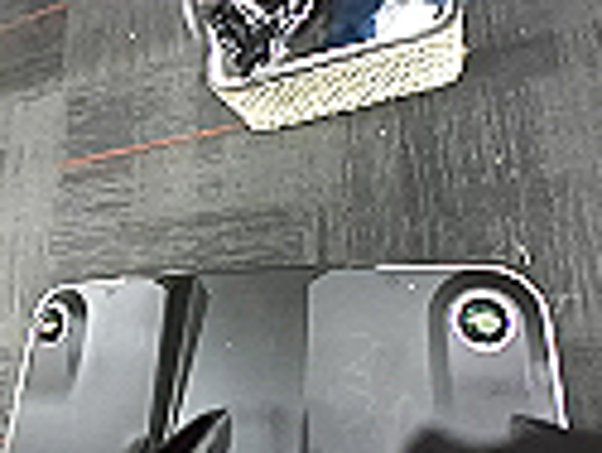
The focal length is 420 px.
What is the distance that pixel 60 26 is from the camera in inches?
42.85

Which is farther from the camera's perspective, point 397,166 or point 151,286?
point 397,166

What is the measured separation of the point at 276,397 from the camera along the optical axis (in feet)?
1.539

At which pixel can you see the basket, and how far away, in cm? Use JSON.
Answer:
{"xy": [349, 84], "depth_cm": 67.5}

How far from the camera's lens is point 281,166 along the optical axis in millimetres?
797

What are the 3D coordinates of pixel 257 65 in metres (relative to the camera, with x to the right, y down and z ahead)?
(-0.064, -0.238, 0.622)

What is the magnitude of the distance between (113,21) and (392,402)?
1.064m

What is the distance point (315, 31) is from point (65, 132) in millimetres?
729

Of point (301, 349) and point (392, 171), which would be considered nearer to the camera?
point (301, 349)

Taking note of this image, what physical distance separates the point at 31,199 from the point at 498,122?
1.037 m

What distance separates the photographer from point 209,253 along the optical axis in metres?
0.820

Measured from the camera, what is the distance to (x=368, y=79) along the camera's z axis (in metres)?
0.667

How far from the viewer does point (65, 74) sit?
1051 millimetres

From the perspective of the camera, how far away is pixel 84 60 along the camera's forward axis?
1.036m

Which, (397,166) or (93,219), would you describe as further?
(93,219)

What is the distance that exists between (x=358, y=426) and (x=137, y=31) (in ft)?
3.226

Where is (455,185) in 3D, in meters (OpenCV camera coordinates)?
(0.249, -0.066, 0.682)

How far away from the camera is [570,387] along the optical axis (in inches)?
22.79
